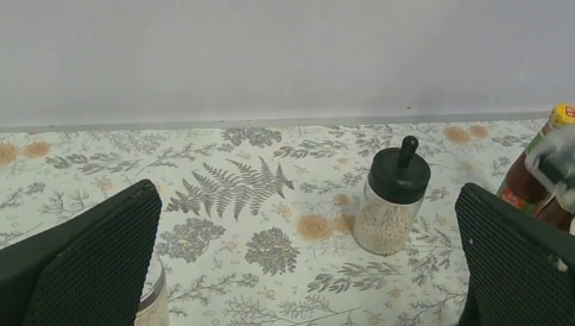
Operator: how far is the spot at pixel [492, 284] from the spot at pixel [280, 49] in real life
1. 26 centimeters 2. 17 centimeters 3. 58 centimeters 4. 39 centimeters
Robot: 3
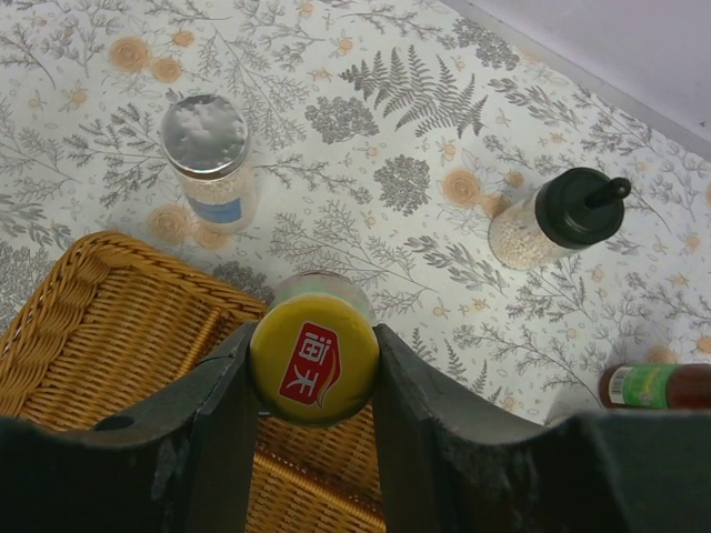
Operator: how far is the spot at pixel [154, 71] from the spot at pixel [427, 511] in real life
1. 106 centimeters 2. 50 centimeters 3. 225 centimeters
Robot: 2
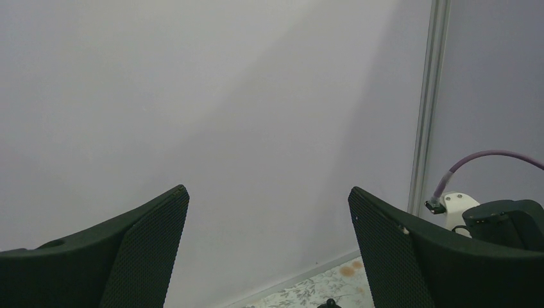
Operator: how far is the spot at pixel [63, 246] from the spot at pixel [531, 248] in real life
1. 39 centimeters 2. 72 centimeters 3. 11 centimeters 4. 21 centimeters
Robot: 1
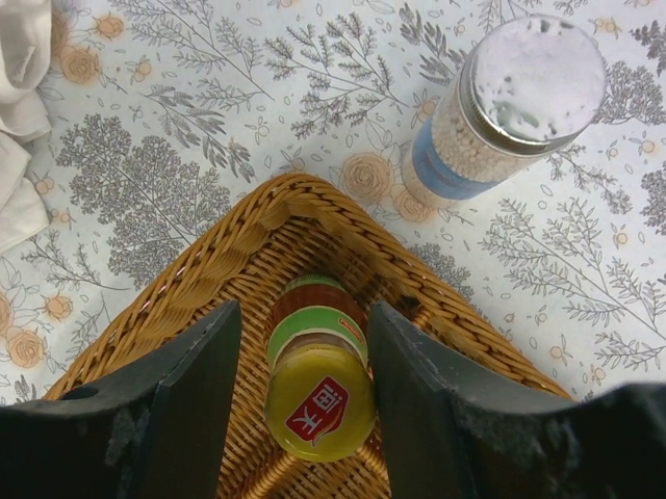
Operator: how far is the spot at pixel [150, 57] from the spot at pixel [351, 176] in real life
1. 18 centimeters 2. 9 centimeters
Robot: 1
